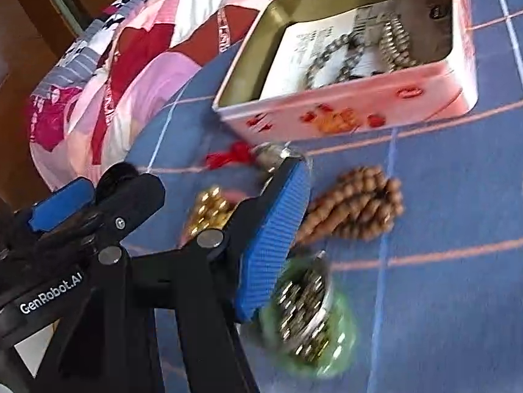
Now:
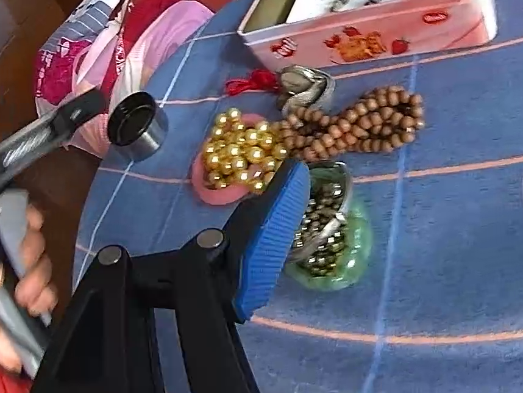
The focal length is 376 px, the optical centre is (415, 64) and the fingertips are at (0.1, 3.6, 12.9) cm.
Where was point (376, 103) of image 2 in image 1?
[353, 189]
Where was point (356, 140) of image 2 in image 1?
[335, 227]
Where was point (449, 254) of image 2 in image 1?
[433, 344]
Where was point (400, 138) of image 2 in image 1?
[379, 226]
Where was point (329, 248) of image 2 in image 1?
[314, 339]
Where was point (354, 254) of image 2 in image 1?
[339, 345]
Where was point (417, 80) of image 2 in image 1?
[395, 159]
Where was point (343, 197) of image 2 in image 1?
[324, 290]
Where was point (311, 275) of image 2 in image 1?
[300, 363]
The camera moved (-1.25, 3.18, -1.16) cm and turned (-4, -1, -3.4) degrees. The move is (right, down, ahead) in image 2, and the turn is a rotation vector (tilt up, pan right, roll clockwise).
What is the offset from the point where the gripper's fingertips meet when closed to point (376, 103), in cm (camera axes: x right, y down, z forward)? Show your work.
In image 1: (353, 189)
Lens distortion: too large to triangulate
Depth ~ 21.6 cm
Right of the camera = (x - centre x) * depth / focal length = (376 - 415) * 21.6 / 376 = -2.2 cm
Down from the camera = (y - centre y) * depth / focal length = (103 - 64) * 21.6 / 376 = 2.2 cm
Offset = (right, down, depth) - fingertips = (-2.2, 2.2, 21.6) - (0.1, 3.6, 12.9) = (-2.3, -1.4, 8.7) cm
Between the fingers? no
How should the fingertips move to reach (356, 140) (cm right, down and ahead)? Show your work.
In image 1: (335, 227)
Lens distortion: too large to triangulate
Depth ~ 21.3 cm
Right of the camera = (x - centre x) * depth / focal length = (356 - 415) * 21.3 / 376 = -3.3 cm
Down from the camera = (y - centre y) * depth / focal length = (140 - 64) * 21.3 / 376 = 4.3 cm
Offset = (right, down, depth) - fingertips = (-3.3, 4.3, 21.3) - (0.1, 3.6, 12.9) = (-3.4, 0.7, 8.4) cm
Between the fingers? no
